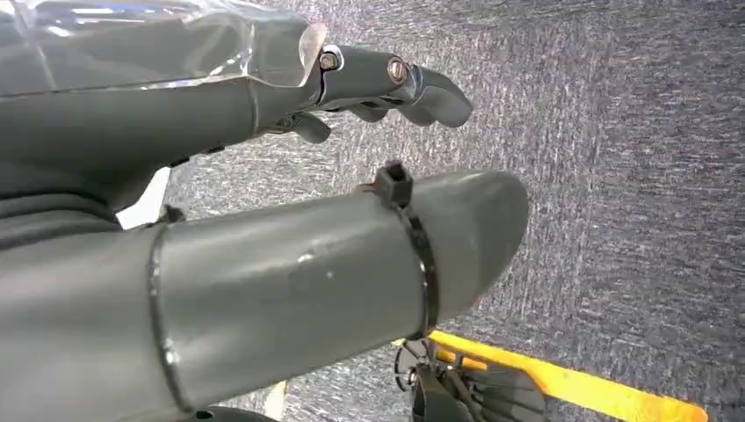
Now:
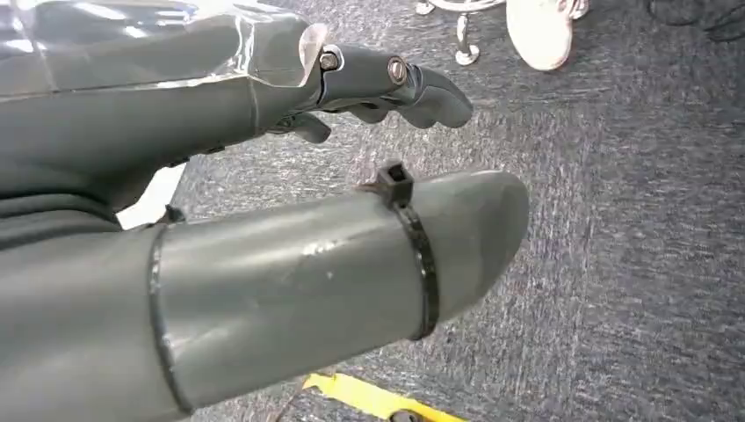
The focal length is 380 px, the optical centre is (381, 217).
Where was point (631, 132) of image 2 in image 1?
[642, 40]
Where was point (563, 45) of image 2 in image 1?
out of view
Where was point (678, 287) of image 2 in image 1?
[685, 202]
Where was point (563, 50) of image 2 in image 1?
out of view
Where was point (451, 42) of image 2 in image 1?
out of view
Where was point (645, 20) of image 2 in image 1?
out of view
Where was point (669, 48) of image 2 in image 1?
out of view
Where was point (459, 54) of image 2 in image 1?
out of view
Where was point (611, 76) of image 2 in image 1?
out of view
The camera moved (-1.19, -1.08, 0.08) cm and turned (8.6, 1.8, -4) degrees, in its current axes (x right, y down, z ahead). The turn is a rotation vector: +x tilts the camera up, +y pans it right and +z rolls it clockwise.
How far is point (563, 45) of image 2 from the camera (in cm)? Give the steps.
Match in image 1: out of view, so can't triangulate
Depth ~ 56.9 cm
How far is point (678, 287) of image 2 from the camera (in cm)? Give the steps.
Match in image 1: (685, 202)
Lens distortion: small
With the camera's turn undone = (685, 202) rotated by (-8.6, -1.8, 4) degrees = (667, 279)
Parallax in x = 667 - 678 = -11 px
Pixels from centre = 667 - 381 = 286 px
Depth = (focal length * move right - pixels from centre * move ahead) / parallax = (380 * (-1.19) - 286 * 0.08) / (-11) = (-452.2 - 22.88) / (-11) = -475.08 / (-11) = 43.2 cm
